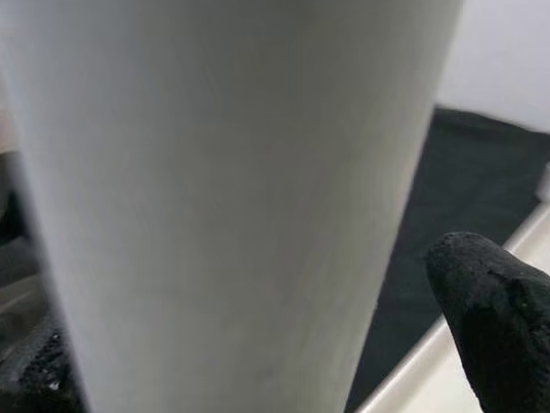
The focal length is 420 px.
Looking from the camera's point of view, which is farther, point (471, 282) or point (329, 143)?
point (471, 282)

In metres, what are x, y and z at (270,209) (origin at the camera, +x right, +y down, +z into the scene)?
(-0.001, 0.000, 0.054)

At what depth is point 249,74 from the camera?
0.047 meters

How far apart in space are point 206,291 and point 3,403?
35 mm

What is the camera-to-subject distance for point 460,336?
0.082 meters

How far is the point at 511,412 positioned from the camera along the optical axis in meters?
0.067

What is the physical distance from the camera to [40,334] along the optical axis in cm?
6.6

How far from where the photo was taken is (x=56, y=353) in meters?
0.063

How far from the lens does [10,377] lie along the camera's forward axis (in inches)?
2.42

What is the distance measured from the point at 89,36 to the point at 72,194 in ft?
0.063

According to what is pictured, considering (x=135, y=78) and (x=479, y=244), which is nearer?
(x=135, y=78)

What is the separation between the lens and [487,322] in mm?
73

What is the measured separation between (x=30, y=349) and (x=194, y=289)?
0.031m

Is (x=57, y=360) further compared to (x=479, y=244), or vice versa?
(x=479, y=244)

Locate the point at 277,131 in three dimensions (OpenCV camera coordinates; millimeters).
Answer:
(0, -9, 50)

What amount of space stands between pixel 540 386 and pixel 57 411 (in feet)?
0.238

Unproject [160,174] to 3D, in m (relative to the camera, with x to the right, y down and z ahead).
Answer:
(-0.014, -0.004, 0.050)

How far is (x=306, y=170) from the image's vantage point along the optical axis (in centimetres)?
5.3

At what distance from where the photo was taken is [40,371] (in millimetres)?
62
